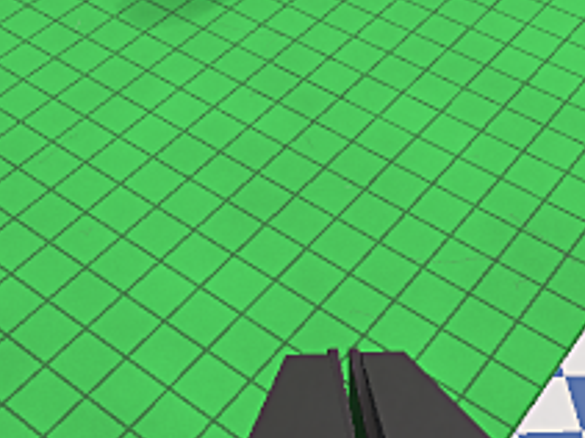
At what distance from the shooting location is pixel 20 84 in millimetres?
323

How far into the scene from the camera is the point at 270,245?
283 mm

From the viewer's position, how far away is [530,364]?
0.26 meters

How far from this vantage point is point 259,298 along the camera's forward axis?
10.66 inches

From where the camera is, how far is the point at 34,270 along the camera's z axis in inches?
10.79
